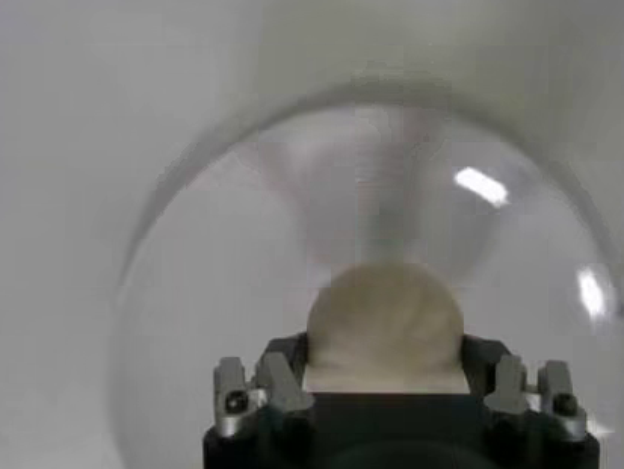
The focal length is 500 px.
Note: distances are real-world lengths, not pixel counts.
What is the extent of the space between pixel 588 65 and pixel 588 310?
167 mm

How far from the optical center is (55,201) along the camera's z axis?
314mm

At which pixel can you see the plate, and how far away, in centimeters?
[174,297], 31.3 centimeters

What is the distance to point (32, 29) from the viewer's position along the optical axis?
30.7 cm

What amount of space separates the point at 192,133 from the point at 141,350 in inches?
5.35

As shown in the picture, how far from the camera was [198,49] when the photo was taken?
0.31 m

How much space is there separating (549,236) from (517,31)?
0.451 feet

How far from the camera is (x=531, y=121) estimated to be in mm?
317

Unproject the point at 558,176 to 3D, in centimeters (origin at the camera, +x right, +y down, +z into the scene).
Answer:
(16.8, -4.0, 32.1)

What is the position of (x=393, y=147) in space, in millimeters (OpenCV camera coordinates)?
(52, -55, 308)

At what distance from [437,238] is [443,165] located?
0.155 feet

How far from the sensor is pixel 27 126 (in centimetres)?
31.1

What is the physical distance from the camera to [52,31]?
0.31m

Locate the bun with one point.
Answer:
(379,312)

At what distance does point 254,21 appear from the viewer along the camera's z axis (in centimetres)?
30.8

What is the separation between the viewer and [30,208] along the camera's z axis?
1.030 ft
